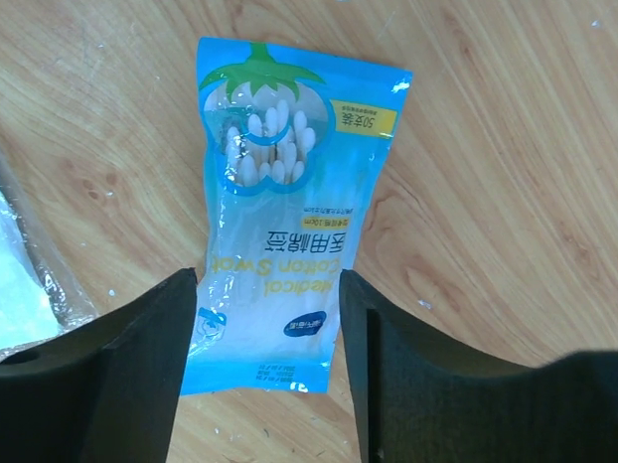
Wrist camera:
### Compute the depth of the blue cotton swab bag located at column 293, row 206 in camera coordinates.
190 millimeters

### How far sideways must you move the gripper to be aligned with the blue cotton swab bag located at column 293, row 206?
right: 10 millimeters

